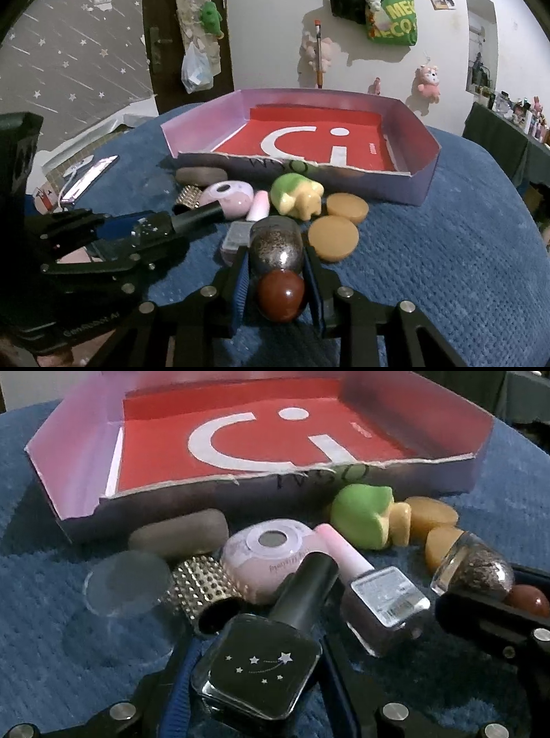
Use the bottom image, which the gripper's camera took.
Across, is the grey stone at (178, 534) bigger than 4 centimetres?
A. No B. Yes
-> A. No
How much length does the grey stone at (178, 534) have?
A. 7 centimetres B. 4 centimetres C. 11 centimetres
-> B. 4 centimetres
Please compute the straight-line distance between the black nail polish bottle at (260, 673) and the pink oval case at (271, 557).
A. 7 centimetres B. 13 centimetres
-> A. 7 centimetres
